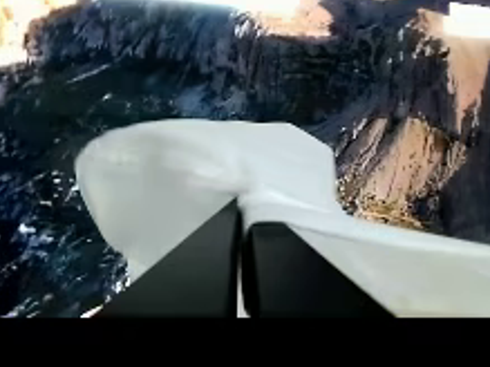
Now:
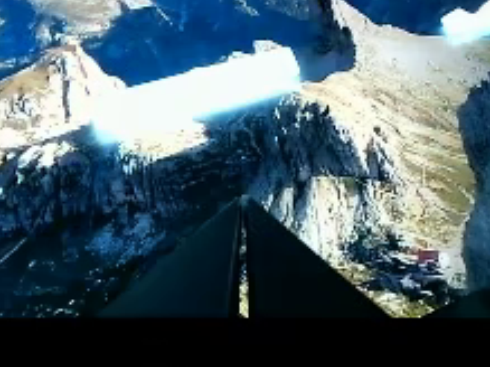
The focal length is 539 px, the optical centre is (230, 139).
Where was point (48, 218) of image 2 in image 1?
[139, 51]
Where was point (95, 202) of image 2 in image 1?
[194, 54]
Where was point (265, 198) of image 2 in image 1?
[358, 120]
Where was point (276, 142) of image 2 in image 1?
[388, 64]
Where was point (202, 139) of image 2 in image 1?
[324, 32]
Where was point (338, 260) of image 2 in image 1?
[401, 210]
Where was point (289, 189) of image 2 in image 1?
[383, 120]
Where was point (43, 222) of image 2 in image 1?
[133, 54]
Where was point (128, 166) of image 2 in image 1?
[240, 28]
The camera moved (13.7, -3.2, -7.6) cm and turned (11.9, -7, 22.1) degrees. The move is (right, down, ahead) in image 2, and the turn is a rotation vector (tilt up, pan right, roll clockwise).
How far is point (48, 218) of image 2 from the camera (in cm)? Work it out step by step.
In image 1: (139, 51)
Lens distortion: small
Without the rotation = (139, 51) rotated by (-11.9, 7, -22.1) degrees = (200, 189)
Shift in x = 200 - 48 = 152 px
Pixels from centre = 200 - 230 = -30 px
Depth = (focal length * move right - pixels from centre * move ahead) / shift = (539 * 13.7 - (-30) * (-7.6)) / 152 = (7384.3 - 228) / 152 = 7156.3 / 152 = 47.1 cm
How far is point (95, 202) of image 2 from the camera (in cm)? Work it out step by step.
In image 1: (194, 54)
Lens distortion: small
Without the rotation = (194, 54) rotated by (-11.9, 7, -22.1) degrees = (251, 171)
Shift in x = 251 - 95 = 156 px
Pixels from centre = 251 - 230 = 21 px
Depth = (focal length * move right - pixels from centre * move ahead) / shift = (539 * 13.7 - 21 * (-7.6)) / 156 = (7384.3 - (-159.6)) / 156 = 7543.9 / 156 = 48.4 cm
